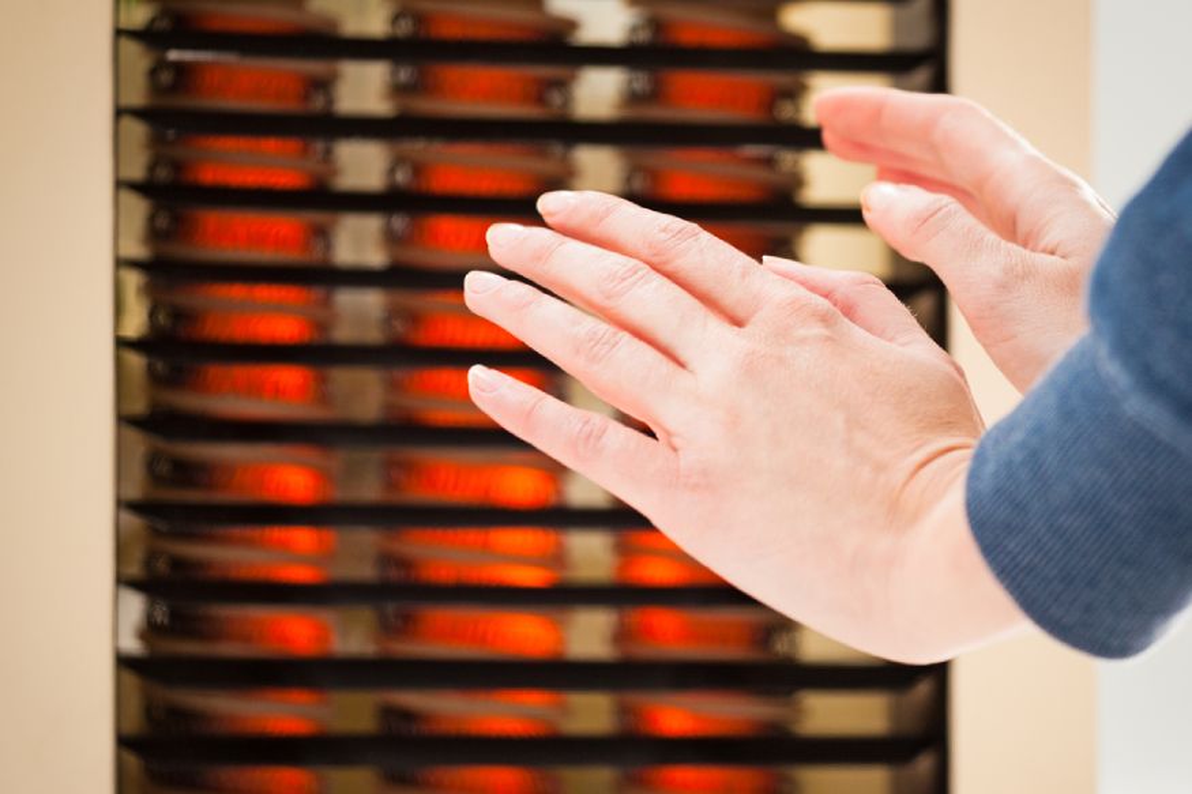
Quick one: depth of the glowing heating element at (243, 478)?
64.9 cm.

Tell me how far into the scene the orange glowing coil at (482, 632) sits, measured from the camera.
65.2 cm.

Distance between the orange glowing coil at (482, 632) and the spot at pixel (826, 345) please
34.1 cm.

